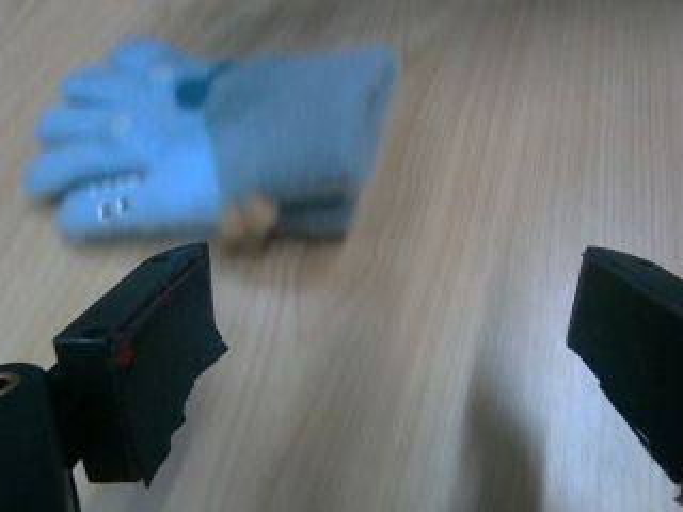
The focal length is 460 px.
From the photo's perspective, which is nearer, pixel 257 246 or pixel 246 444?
pixel 246 444

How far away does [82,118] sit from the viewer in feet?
0.59

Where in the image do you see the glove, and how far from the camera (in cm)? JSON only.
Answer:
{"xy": [216, 139], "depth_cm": 16.0}

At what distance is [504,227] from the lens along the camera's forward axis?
0.15m

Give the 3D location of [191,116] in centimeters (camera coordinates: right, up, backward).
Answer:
(-5.4, 5.1, -16.8)

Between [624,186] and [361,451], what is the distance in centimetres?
12.0

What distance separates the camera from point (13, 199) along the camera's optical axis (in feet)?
0.58

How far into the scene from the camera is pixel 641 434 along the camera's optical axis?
0.255ft

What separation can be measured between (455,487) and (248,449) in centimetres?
5.2

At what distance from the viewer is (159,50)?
0.19m

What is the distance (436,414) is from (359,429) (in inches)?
0.80

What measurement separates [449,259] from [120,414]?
4.06 inches

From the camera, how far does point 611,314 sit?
0.08m

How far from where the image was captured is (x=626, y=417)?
8.1 centimetres

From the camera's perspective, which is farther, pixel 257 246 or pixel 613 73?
pixel 613 73

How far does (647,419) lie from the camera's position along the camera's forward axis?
0.08 m

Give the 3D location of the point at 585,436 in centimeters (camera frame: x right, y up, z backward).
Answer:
(6.1, -4.5, -11.3)

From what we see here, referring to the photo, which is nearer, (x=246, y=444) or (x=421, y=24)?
(x=246, y=444)
